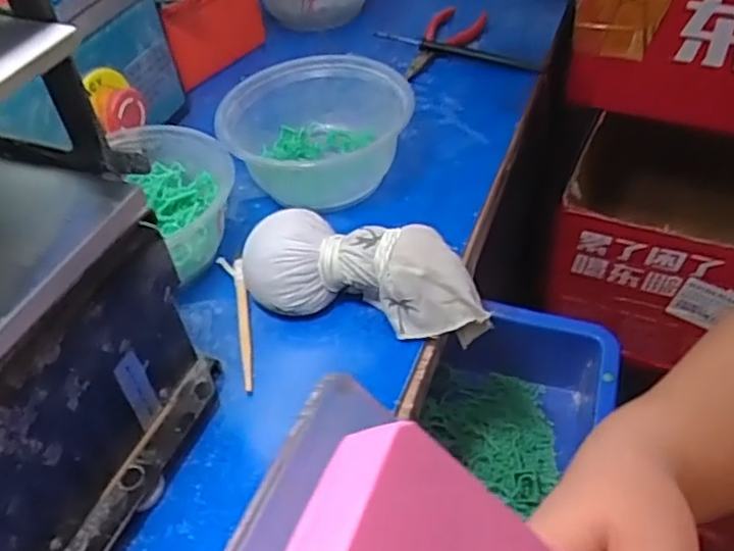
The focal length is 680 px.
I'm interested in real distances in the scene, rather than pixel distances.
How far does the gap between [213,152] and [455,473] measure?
13.44 inches

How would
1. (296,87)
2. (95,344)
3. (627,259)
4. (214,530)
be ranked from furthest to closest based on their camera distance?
(627,259) → (296,87) → (214,530) → (95,344)

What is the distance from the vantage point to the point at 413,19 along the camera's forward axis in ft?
2.448

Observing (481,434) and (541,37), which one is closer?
(481,434)

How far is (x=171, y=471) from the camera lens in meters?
0.350

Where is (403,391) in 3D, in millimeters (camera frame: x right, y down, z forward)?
(20, 64, 375)

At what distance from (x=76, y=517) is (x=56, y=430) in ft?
0.185

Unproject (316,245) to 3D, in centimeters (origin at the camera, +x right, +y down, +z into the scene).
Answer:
(-3.0, -1.8, 39.9)

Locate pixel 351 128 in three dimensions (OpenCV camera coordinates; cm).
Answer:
(-1.2, -11.5, 52.9)

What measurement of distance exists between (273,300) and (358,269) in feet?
0.177

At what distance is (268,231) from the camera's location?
405 mm

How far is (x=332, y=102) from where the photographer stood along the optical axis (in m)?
0.525

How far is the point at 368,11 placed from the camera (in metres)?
0.686

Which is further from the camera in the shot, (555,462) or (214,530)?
(555,462)

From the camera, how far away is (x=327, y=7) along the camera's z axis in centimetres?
66.6

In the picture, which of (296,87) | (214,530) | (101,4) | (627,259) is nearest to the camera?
(214,530)

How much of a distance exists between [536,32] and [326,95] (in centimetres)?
23.1

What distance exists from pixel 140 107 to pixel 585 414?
397mm

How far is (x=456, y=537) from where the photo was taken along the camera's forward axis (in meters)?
0.164

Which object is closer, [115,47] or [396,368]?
[396,368]

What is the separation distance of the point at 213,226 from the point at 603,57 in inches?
16.99

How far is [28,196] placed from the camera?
0.938 ft

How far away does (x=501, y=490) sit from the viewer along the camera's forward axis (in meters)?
0.472
